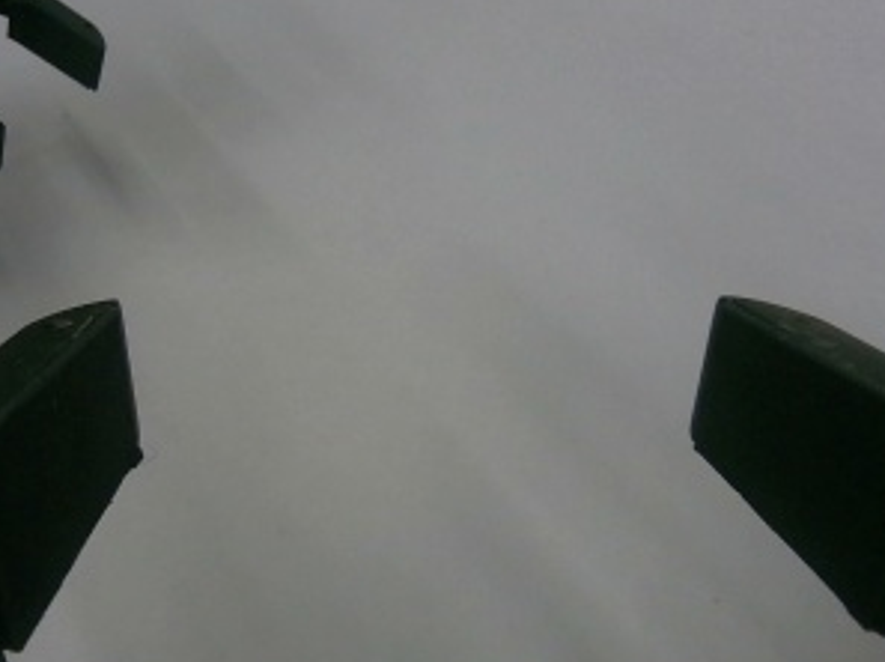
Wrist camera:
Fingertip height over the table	10.1 cm
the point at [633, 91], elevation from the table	0.0 cm
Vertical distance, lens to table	20.2 cm
